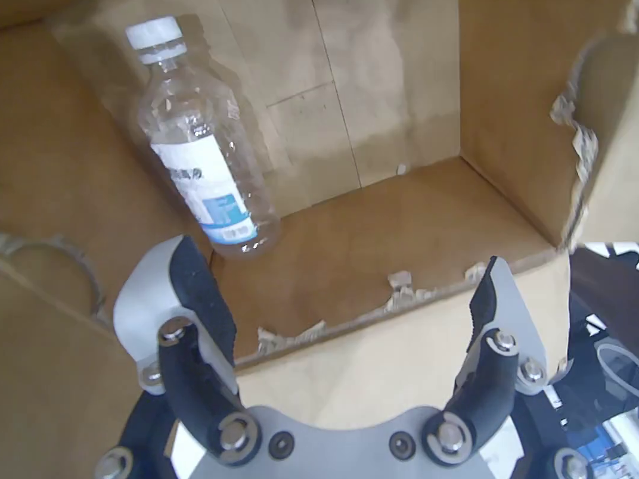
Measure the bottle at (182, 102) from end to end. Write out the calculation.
True size ≈ 17.6 cm
Edge pixels: (140, 23), (261, 250)
Apparent size = √((261 − 140)² + (250 − 23)²) = 257 px
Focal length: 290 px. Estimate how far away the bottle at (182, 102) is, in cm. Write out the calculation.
Depth = focal length × true size ÷ apparent size = 290 × 17.6 ÷ 257 = 19.9 cm
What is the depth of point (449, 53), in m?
0.240
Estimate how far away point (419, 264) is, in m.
0.223
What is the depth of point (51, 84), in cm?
16.0
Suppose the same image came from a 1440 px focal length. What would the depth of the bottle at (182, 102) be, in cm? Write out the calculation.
Depth = focal length × true size ÷ apparent size = 1440 × 17.6 ÷ 257 = 98.6 cm
